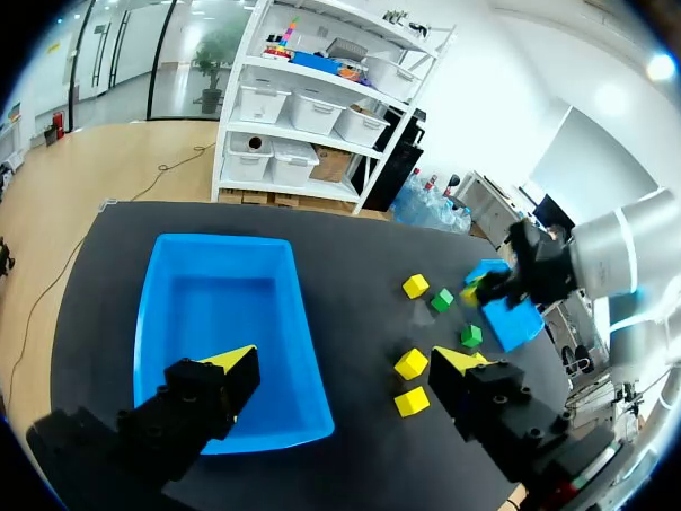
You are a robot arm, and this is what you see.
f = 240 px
lens-to-pixel (x=417, y=370) distance: 28 cm
nearer to lens (pixel (x=297, y=429) / pixel (x=361, y=208)): pixel (x=297, y=429)
pixel (x=160, y=246) distance from lens: 21 cm
